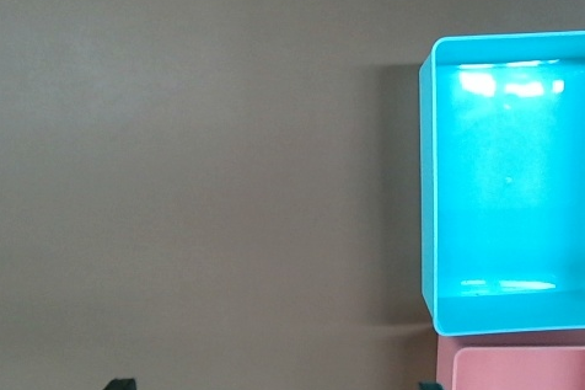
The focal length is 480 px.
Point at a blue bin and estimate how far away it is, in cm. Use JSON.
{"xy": [540, 122], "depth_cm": 58.6}
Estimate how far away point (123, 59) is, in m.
0.573
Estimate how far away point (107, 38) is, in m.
0.569
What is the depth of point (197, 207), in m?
0.602
